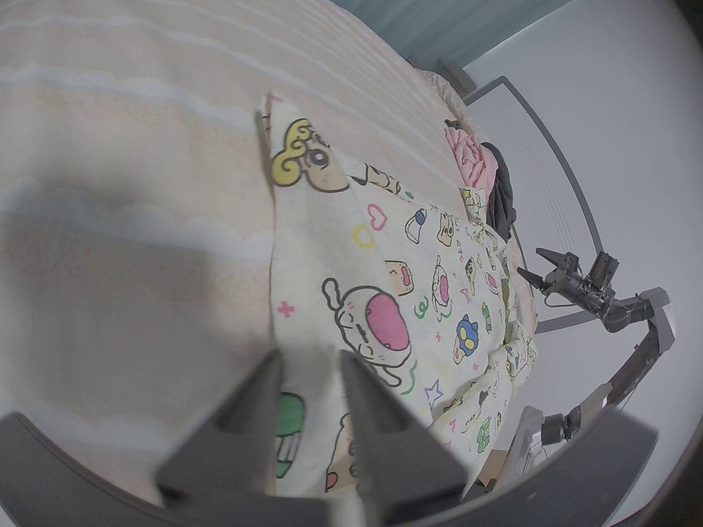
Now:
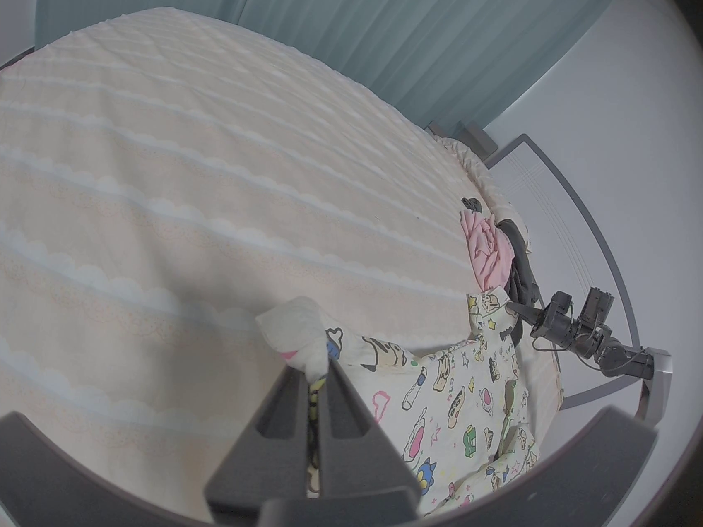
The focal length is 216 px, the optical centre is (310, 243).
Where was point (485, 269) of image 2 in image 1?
[473, 174]
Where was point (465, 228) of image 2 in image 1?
[451, 142]
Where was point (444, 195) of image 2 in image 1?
[431, 111]
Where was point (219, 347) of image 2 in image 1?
[266, 146]
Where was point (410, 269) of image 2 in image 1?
[416, 147]
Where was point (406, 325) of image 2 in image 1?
[422, 187]
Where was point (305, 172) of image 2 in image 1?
[314, 48]
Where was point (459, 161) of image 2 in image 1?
[439, 92]
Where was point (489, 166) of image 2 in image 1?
[467, 102]
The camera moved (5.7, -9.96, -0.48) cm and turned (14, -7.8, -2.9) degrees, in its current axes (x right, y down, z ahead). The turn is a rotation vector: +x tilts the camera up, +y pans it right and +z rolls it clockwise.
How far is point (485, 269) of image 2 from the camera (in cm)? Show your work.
Same point in image 1: (473, 174)
Lens distortion: too large to triangulate
Estimated depth ~ 39.7 cm
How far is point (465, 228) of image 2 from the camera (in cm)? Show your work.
Same point in image 1: (451, 142)
Lens distortion: too large to triangulate
Estimated depth ~ 49.9 cm
